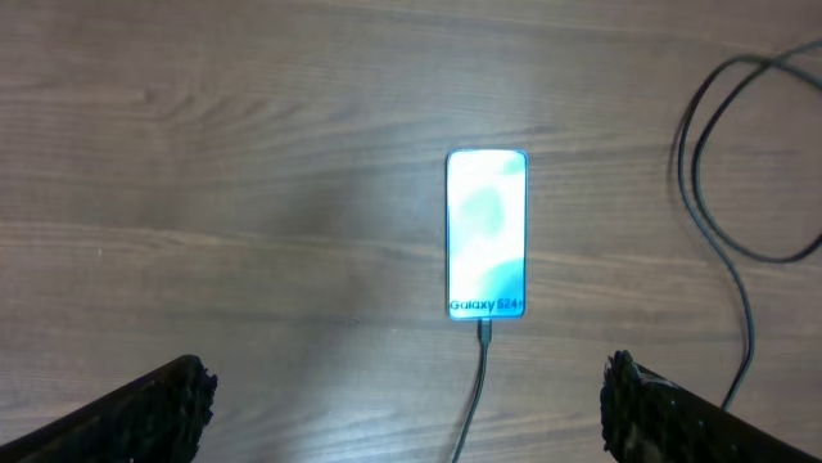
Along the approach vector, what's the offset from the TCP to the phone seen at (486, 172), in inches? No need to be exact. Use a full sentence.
Moving straight along its axis, the tool tip reaches the level of the phone seen at (486, 172) after 12 inches.
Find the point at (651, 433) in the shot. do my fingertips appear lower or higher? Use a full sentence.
The fingertips are higher in the shot.
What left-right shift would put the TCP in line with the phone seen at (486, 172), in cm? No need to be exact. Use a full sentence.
The off-center distance of the phone seen at (486, 172) from the gripper centerline is 7 centimetres right.
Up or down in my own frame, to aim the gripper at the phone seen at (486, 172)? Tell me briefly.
Move down.
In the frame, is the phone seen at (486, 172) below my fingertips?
No.
